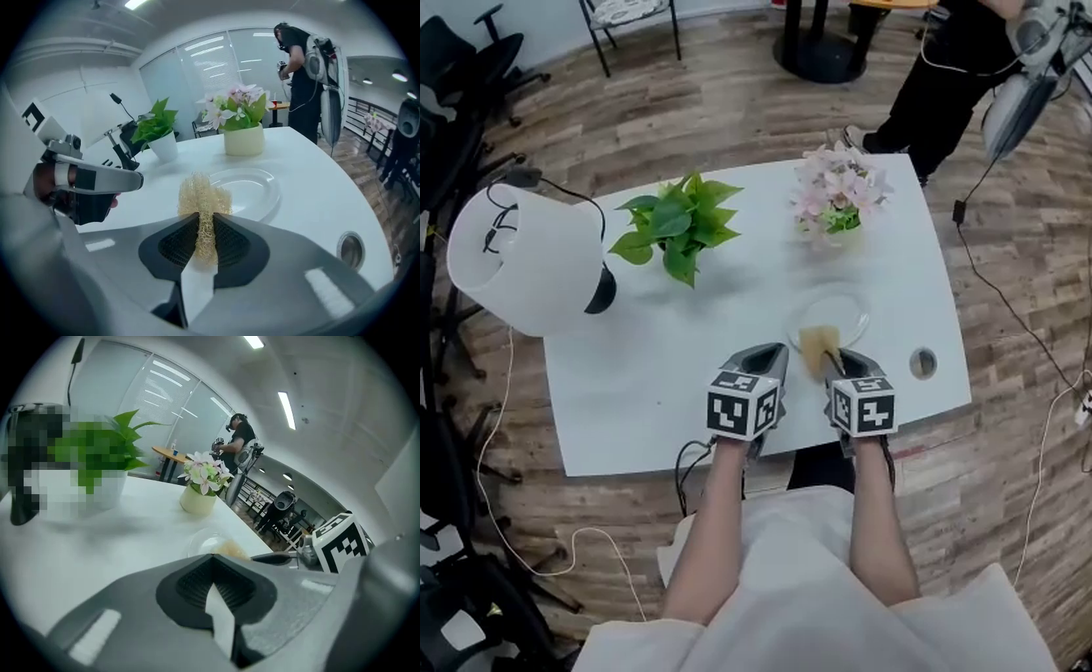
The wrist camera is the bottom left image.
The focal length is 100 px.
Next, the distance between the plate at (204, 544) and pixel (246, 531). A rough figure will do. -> approx. 253 mm
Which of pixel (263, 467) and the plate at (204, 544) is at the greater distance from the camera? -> pixel (263, 467)
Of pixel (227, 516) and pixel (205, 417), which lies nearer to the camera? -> pixel (227, 516)
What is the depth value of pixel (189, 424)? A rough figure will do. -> approx. 1699 mm
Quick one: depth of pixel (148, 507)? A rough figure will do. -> approx. 246 mm
